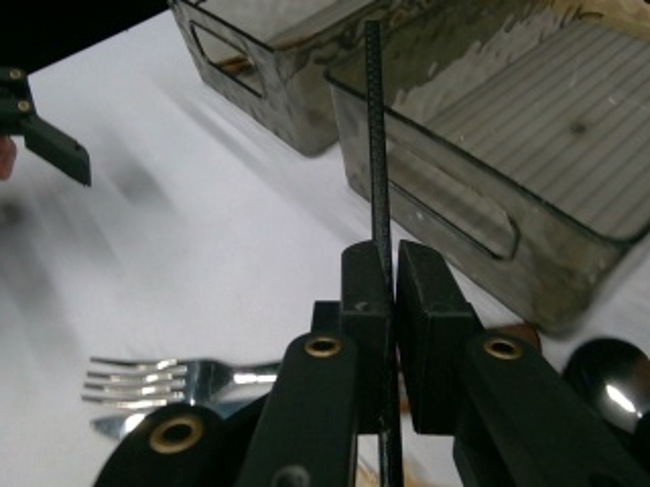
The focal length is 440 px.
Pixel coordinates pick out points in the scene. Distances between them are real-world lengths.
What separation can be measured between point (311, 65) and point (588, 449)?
0.232 meters

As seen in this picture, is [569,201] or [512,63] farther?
[512,63]

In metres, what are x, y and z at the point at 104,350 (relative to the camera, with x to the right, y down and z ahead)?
(-0.114, 0.055, 0.233)

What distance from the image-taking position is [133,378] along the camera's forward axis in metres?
0.220

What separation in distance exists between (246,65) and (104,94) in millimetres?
130

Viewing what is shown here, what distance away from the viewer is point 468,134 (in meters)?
0.278

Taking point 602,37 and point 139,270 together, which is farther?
point 602,37

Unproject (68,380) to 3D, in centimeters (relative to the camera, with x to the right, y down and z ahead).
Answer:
(-12.9, 6.9, 22.6)

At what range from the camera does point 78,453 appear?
0.202 m

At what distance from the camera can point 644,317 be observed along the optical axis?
19.1 centimetres

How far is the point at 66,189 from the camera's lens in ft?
1.042

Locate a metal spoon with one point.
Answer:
[614,372]

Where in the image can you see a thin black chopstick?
(376, 130)

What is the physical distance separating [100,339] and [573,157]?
0.284 m

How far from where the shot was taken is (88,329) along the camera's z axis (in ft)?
0.794

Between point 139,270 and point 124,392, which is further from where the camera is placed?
point 139,270

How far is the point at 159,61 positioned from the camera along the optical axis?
1.325 feet

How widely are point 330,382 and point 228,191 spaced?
0.790 feet

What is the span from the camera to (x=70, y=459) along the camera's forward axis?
0.659 ft
